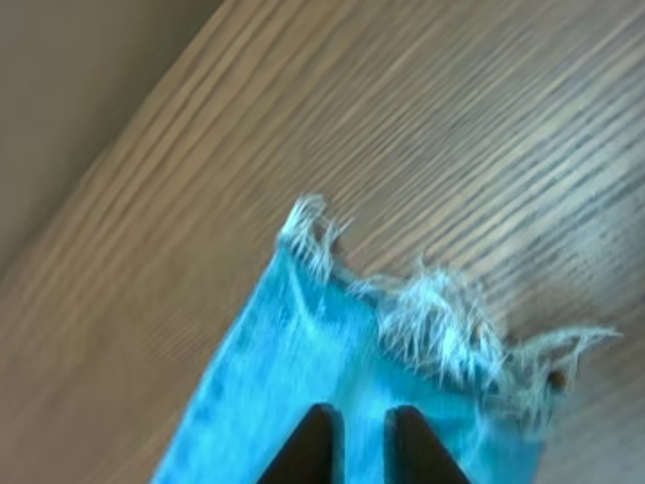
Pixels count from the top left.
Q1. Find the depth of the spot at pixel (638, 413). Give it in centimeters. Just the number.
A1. 17.8

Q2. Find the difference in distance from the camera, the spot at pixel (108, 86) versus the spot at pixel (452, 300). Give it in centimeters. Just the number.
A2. 5.8

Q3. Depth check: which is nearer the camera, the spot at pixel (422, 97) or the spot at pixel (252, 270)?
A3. spot at pixel (422, 97)

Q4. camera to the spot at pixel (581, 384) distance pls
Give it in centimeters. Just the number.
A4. 18.7

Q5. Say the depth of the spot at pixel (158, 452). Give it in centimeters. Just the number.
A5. 28.4

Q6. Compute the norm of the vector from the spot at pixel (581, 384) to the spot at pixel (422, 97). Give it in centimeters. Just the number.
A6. 11.4

